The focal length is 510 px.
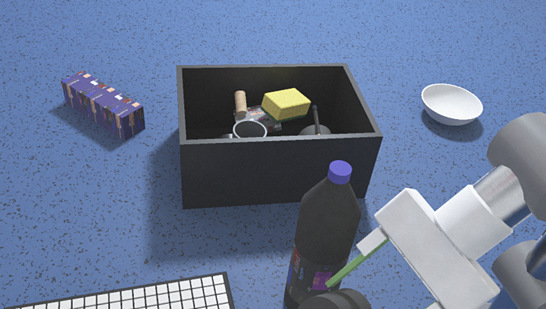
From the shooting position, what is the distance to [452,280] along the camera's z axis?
1.891ft

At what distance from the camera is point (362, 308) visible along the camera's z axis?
66.4cm

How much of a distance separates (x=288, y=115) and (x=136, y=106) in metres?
0.346

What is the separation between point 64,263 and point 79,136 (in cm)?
34.8

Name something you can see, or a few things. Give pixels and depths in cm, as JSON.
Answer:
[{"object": "bottle", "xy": [322, 235], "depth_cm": 70.6}, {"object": "box", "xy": [103, 105], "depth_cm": 113.0}, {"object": "bowl", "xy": [451, 104], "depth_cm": 135.5}, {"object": "sponge", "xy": [285, 105], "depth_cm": 104.4}]

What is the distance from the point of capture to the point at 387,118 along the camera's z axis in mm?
1300

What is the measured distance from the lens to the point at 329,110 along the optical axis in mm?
1225

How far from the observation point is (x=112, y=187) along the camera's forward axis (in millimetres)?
1037

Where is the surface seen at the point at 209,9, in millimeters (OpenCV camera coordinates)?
(-207, -471, 1660)

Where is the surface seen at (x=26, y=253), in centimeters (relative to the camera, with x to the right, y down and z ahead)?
(-43.6, 17.5, 90.1)

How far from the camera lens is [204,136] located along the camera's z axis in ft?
3.867

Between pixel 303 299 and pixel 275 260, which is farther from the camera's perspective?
pixel 275 260

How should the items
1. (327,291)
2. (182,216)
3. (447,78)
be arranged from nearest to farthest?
(327,291) < (182,216) < (447,78)

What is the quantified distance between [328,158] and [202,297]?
34.6 cm

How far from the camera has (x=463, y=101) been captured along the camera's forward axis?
1.344 metres

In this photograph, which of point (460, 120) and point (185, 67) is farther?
point (460, 120)

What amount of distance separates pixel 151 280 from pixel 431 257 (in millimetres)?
500

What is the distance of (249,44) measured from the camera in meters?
1.518
